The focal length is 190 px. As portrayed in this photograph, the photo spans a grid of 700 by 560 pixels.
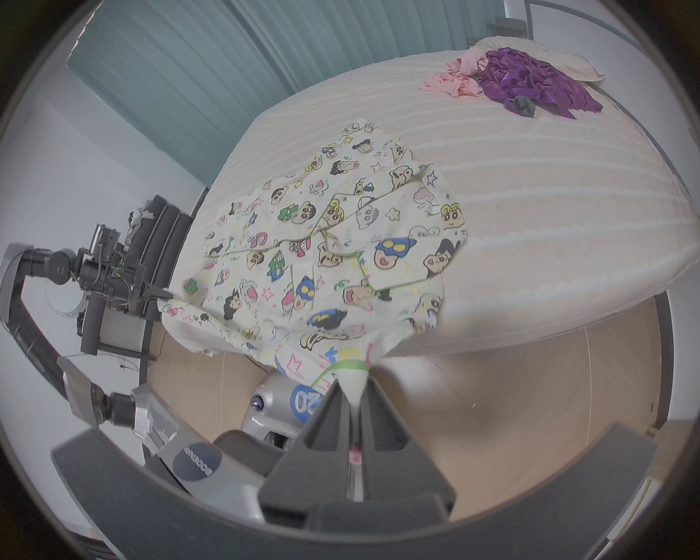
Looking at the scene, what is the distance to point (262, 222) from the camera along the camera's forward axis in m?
0.38

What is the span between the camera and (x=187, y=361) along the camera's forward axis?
1001mm

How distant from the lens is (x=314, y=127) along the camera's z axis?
1.670 feet

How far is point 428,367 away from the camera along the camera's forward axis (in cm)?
54.7

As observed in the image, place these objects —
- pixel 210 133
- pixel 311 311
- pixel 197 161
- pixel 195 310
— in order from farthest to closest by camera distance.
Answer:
1. pixel 197 161
2. pixel 210 133
3. pixel 195 310
4. pixel 311 311

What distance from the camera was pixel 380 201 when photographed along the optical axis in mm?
281

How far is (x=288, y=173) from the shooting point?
437 mm

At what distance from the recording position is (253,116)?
4.110 feet

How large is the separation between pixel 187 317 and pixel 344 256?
0.32 metres

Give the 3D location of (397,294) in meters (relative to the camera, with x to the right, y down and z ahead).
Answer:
(0.058, 0.017, 0.222)

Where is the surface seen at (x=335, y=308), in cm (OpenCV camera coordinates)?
(-1.8, 3.6, 23.8)

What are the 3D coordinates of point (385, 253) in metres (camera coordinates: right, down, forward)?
(0.045, -0.033, 0.235)

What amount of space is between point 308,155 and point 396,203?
1.073 ft

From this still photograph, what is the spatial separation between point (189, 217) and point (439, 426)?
2.70 meters

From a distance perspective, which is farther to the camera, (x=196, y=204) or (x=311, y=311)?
(x=196, y=204)

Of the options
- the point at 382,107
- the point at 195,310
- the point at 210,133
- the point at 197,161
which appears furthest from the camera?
the point at 197,161

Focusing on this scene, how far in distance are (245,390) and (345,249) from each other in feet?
2.93

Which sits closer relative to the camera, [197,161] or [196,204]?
[197,161]

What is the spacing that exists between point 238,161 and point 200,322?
0.75 m

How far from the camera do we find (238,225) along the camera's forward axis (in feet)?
1.37

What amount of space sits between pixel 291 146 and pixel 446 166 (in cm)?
47.7

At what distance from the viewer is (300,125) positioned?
1.858 feet

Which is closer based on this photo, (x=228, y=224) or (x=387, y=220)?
(x=387, y=220)
